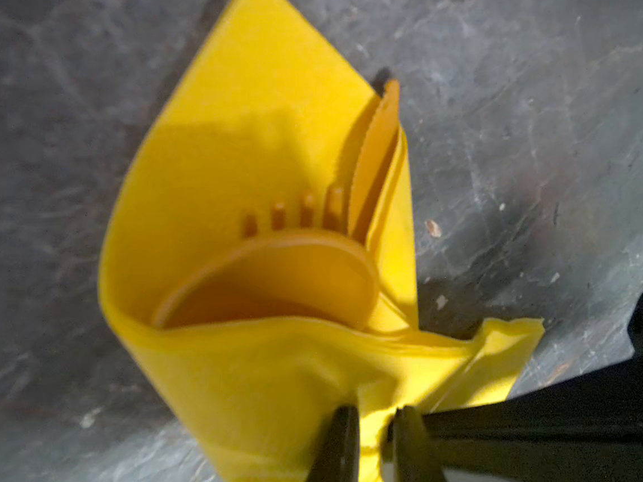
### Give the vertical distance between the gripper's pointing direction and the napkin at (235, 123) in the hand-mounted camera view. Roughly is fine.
Up: 0.07 meters

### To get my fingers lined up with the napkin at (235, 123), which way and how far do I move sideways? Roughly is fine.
Left: 0.02 meters

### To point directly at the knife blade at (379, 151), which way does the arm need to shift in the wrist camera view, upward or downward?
Up

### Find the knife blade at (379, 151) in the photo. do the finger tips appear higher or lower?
Lower

